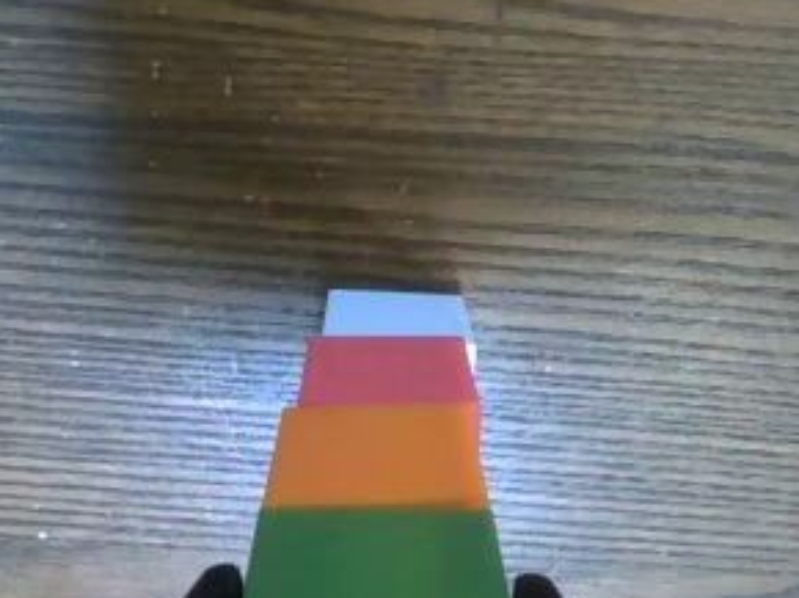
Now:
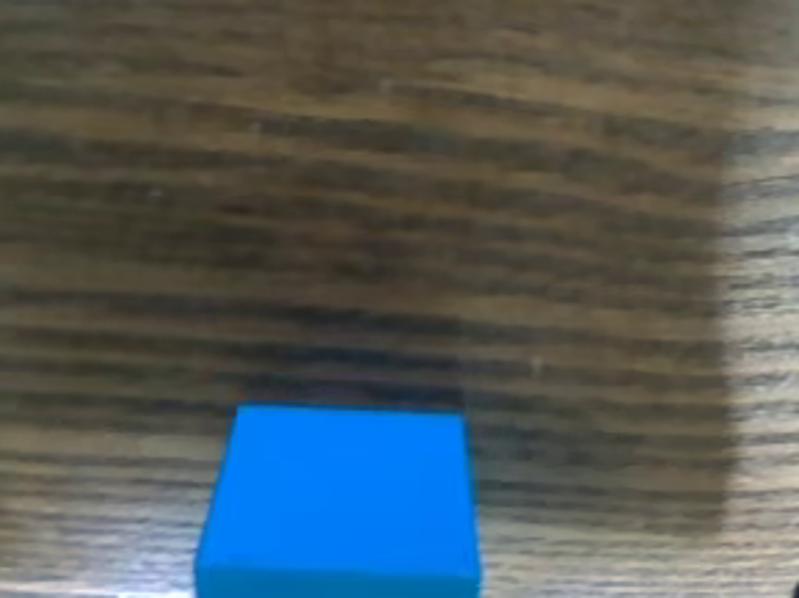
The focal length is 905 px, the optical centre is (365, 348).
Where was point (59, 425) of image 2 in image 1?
out of view
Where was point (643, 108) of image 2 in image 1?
out of view
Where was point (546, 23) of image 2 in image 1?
out of view
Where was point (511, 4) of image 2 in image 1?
out of view
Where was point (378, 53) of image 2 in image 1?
out of view
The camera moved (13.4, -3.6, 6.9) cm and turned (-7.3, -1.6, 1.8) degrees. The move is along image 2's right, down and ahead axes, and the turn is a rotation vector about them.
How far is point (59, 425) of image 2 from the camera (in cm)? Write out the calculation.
In image 1: out of view, so can't triangulate
Estimated depth ≈ 10.3 cm
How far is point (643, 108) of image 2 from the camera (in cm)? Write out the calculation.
In image 1: out of view, so can't triangulate
Estimated depth ≈ 8.5 cm
